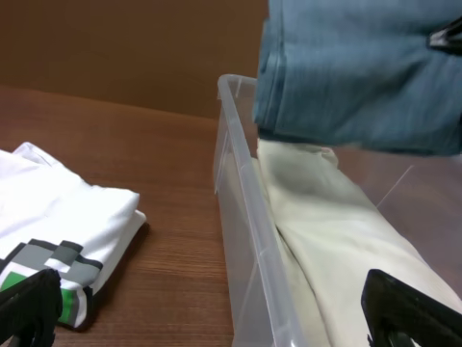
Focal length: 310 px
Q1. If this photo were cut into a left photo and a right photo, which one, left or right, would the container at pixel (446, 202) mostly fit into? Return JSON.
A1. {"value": "right"}

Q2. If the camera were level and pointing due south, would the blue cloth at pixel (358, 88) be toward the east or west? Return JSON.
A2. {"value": "west"}

